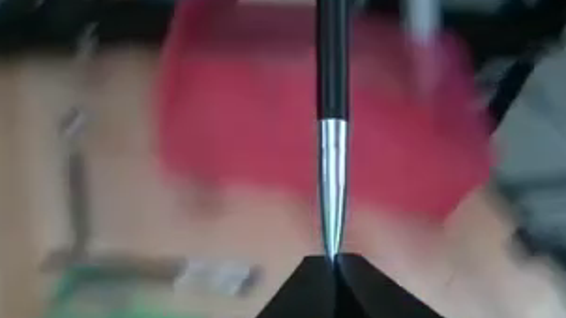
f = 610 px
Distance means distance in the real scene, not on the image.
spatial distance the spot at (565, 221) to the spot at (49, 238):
177.2 centimeters
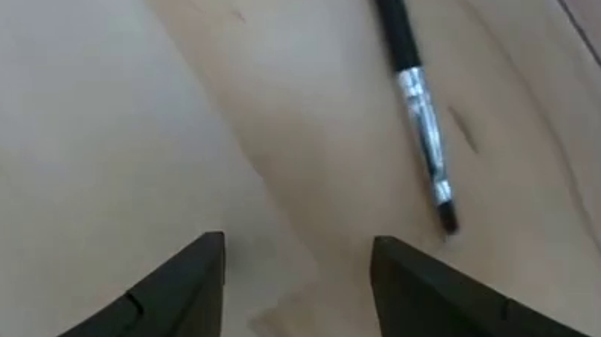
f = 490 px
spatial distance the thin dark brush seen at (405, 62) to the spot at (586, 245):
6.3 centimeters
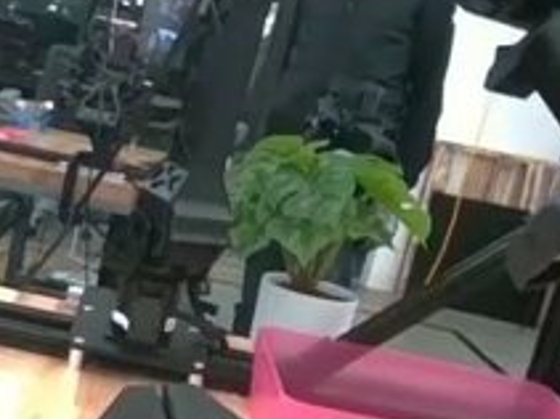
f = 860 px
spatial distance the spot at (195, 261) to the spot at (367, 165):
23.3 centimeters
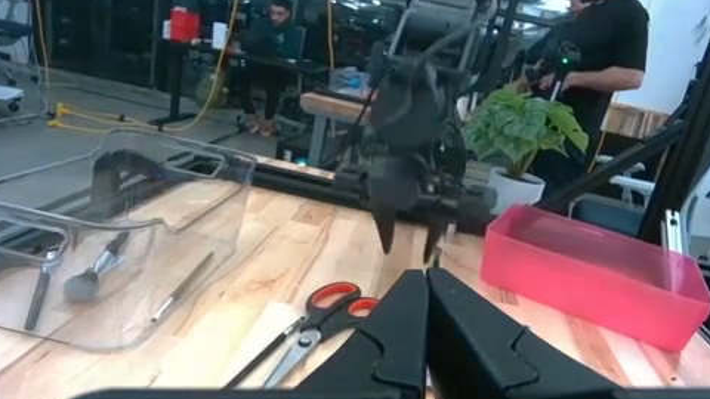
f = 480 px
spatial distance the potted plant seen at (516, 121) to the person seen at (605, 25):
144.2 centimeters
